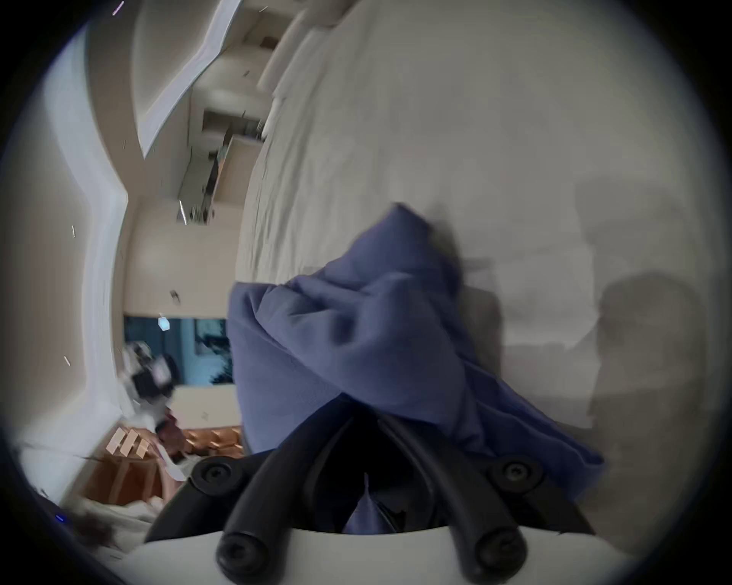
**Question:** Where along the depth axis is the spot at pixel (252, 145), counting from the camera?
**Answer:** About 348.3 cm from the camera.

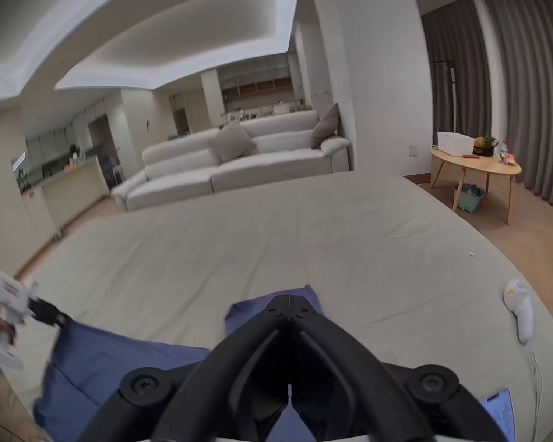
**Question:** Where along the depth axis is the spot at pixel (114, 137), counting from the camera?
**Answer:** About 389.5 cm from the camera.

